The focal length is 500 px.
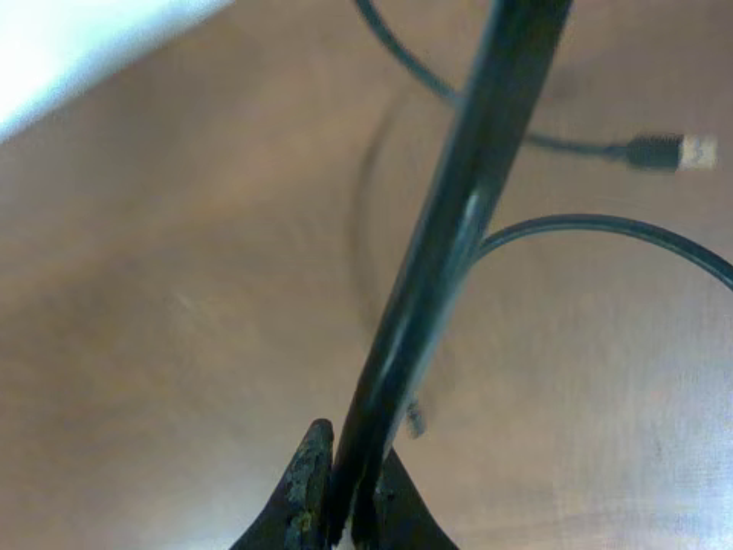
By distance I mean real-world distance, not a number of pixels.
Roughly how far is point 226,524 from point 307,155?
0.27 metres

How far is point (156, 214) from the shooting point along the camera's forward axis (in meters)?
0.35

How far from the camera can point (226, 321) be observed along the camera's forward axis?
343 mm

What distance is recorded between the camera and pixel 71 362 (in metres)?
0.39

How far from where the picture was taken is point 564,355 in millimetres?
281

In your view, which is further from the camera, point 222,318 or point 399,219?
point 222,318

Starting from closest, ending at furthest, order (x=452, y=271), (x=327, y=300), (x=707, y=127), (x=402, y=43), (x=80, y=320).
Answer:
(x=452, y=271), (x=707, y=127), (x=402, y=43), (x=327, y=300), (x=80, y=320)

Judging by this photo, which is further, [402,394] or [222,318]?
[222,318]

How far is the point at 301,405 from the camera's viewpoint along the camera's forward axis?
1.092 ft

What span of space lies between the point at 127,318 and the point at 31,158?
0.15 m

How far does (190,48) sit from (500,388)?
0.30m

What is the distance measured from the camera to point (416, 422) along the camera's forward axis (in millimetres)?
310

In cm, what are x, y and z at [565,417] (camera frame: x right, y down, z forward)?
(11.3, 8.1, 28.4)

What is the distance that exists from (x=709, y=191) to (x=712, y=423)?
121 millimetres

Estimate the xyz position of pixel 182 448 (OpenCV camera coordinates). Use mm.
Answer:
(-138, 130, 366)

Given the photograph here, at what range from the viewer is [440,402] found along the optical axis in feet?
1.00

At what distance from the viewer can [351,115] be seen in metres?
0.30

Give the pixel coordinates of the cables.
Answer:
(457, 229)
